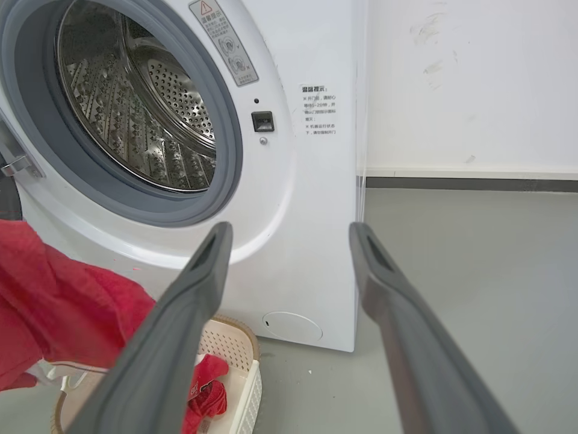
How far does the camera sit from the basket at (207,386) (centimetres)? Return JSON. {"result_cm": 53.2}
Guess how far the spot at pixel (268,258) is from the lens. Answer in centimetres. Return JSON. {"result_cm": 43.2}
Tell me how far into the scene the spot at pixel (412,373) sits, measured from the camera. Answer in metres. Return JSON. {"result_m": 0.063}
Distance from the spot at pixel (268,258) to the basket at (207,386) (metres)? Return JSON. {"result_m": 0.291}
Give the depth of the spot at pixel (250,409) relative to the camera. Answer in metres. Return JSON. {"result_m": 0.438}
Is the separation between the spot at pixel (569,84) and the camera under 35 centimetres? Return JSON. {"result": false}
